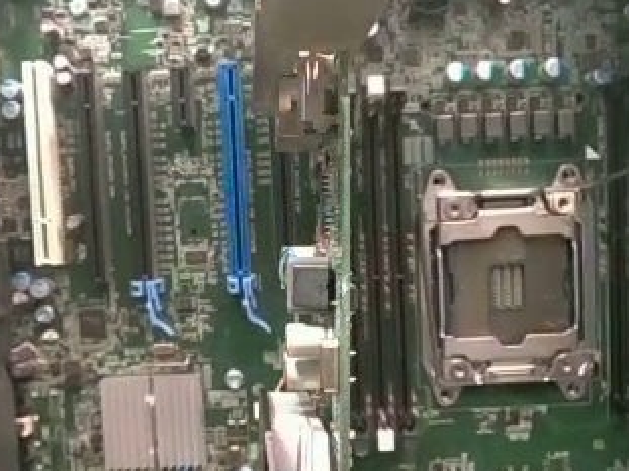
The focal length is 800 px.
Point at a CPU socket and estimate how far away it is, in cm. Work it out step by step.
Position in the image: (506, 263)
Endpoints: (504, 190), (510, 382)
Span in the image = sqrt((510 - 504)**2 + (382 - 190)**2) = 192 px
Real span ~ 8.3 cm
Distance from the camera = focal length * real span / span in the image = 800 * 8.3 / 192 = 34.6 cm
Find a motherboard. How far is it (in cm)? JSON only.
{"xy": [530, 108], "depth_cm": 34.0}
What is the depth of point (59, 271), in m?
0.351
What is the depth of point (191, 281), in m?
0.350
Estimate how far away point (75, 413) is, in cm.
35.6
